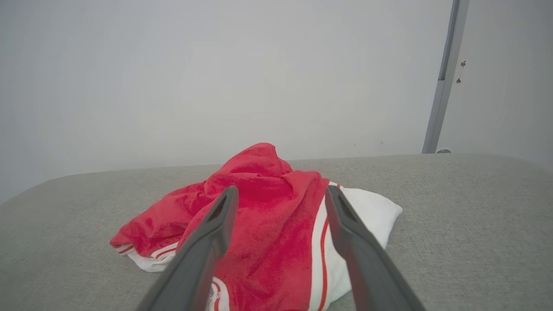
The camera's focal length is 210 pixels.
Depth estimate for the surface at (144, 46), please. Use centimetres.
approx. 48.1 centimetres
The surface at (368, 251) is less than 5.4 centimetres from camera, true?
no
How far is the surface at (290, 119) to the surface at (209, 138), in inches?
approx. 8.7 inches
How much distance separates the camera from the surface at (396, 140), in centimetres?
approx. 52.3 centimetres
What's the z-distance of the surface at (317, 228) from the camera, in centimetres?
approx. 20.5 centimetres
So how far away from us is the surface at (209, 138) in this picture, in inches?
approx. 22.5 inches
